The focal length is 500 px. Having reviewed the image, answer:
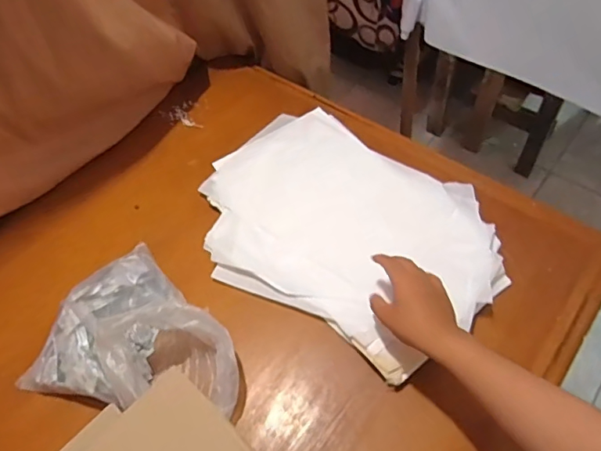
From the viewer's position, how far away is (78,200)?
80.8 cm

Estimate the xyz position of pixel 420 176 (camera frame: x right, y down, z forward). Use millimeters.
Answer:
(180, -73, 749)

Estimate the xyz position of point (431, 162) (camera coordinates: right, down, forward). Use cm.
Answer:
(20.1, -9.7, 76.4)

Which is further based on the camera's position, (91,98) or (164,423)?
(91,98)

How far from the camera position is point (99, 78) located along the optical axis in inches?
28.73

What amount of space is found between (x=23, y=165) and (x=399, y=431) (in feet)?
2.125

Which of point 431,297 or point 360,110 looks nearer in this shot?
point 431,297

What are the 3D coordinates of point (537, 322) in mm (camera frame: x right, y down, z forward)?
(303, 125, 639)

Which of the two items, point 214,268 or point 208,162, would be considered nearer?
point 214,268

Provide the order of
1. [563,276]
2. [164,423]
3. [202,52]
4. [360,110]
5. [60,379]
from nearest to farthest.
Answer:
[164,423]
[60,379]
[563,276]
[202,52]
[360,110]

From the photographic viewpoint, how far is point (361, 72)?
1.966 m

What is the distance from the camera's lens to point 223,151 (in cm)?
82.4

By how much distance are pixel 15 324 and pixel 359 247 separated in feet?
1.592

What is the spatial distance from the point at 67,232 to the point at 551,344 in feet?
2.314

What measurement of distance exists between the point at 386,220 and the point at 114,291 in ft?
1.258

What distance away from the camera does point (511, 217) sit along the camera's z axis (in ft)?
2.345

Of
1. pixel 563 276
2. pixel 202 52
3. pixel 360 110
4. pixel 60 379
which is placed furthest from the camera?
pixel 360 110

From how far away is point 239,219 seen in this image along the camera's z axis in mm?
732

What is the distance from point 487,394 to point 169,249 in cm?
47.7

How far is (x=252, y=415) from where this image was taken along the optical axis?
0.601 metres

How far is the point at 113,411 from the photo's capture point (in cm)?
52.6

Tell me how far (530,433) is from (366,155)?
48.0cm

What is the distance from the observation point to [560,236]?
697 millimetres
